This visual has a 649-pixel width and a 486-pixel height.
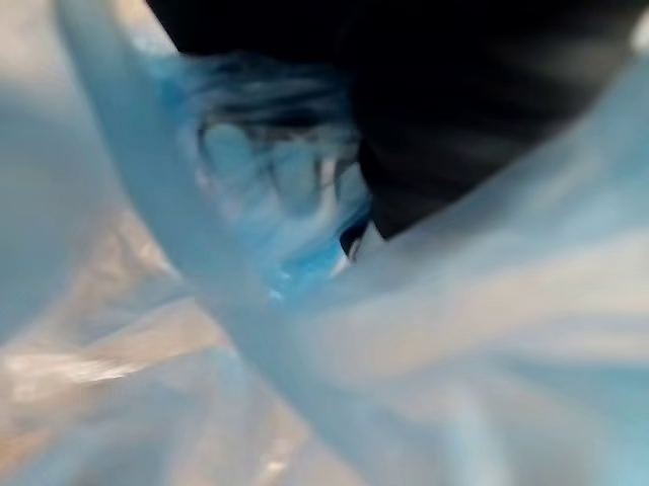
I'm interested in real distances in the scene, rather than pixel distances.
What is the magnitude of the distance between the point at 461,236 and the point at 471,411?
2.16 inches

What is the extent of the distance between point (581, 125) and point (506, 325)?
0.061m

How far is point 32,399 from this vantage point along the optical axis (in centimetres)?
9.3

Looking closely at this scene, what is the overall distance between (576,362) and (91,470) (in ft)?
0.491

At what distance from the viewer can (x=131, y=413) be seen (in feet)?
0.320

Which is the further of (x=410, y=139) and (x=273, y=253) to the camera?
(x=273, y=253)

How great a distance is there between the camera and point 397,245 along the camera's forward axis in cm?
9.8

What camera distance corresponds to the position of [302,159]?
0.293 feet

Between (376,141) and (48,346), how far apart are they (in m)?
0.121

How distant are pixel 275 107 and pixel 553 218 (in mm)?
89

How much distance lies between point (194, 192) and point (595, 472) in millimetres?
146

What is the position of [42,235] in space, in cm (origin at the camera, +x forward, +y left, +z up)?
(10.3, 9.8, 0.6)

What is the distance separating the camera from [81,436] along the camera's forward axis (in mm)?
92

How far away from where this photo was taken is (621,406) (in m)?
0.092

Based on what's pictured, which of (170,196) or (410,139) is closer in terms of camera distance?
(410,139)

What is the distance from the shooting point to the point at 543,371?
98 millimetres

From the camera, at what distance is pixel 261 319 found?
0.103 meters

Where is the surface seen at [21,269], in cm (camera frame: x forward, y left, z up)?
(10.1, 10.3, -0.6)

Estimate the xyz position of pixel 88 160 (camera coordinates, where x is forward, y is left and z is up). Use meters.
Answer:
(0.105, 0.083, 0.031)

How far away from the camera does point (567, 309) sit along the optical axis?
0.100 m
